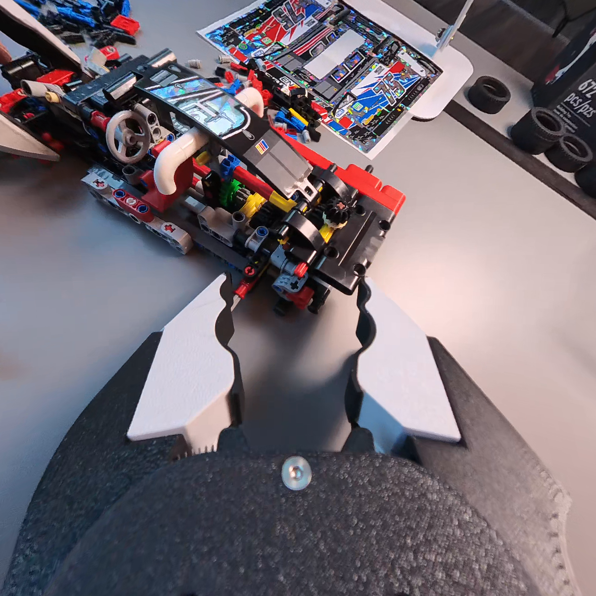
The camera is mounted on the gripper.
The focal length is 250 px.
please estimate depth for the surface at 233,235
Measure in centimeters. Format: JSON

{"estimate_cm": 14.6}

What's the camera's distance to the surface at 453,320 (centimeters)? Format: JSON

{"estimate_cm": 17.9}

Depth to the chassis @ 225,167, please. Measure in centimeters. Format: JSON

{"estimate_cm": 13.1}

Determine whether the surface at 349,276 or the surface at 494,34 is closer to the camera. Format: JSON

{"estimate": "surface at 349,276"}

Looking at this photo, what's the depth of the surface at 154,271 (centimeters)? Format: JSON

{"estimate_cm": 15.2}

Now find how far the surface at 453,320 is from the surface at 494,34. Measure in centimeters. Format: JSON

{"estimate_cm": 313.7}

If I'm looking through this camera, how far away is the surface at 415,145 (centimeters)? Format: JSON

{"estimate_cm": 23.9}

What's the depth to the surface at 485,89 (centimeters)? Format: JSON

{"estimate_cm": 27.2}

